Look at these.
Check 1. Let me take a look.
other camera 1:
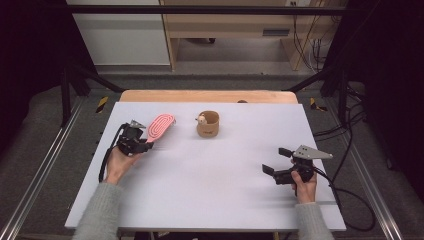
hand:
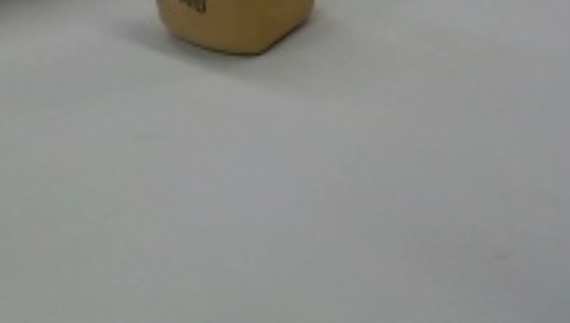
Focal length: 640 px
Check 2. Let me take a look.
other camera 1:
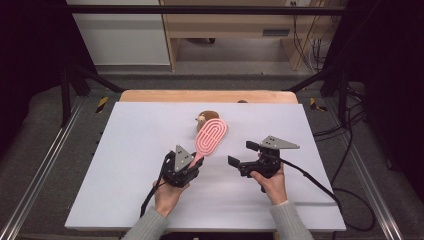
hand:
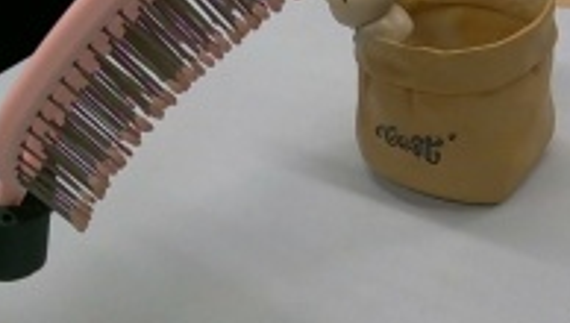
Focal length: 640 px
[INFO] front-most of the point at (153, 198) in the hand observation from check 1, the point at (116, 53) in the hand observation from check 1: The point at (153, 198) in the hand observation from check 1.
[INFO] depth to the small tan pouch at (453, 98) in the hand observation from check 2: 25.0 centimetres.
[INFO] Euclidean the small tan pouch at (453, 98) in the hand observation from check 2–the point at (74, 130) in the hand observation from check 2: 15.2 centimetres.
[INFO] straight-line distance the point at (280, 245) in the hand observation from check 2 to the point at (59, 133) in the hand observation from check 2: 15.5 centimetres.
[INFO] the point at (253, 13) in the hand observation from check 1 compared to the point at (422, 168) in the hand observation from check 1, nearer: The point at (422, 168) in the hand observation from check 1.
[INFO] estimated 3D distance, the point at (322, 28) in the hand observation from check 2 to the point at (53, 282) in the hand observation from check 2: 26.1 centimetres.
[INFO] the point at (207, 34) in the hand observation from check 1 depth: 31.3 centimetres.
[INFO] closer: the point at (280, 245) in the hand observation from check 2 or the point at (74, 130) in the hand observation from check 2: The point at (74, 130) in the hand observation from check 2.
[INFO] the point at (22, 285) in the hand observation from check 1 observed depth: 21.1 centimetres.
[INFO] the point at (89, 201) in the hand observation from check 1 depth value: 24.3 centimetres.
